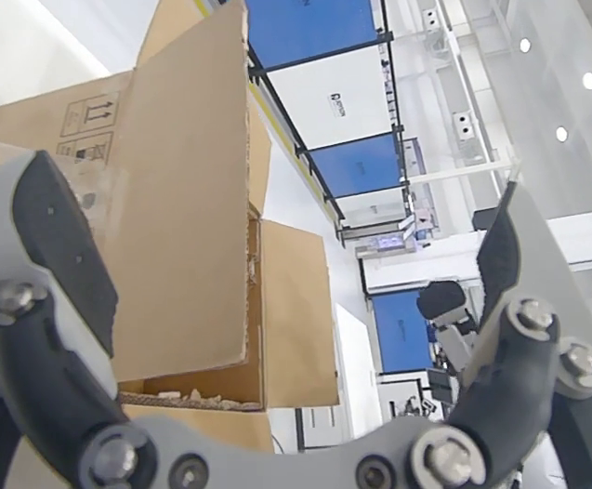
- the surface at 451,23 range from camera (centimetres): 662.6
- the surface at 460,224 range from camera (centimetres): 656.0
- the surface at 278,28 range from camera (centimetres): 290.8
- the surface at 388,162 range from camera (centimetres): 470.2
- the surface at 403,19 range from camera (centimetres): 623.7
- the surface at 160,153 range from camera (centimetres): 24.8
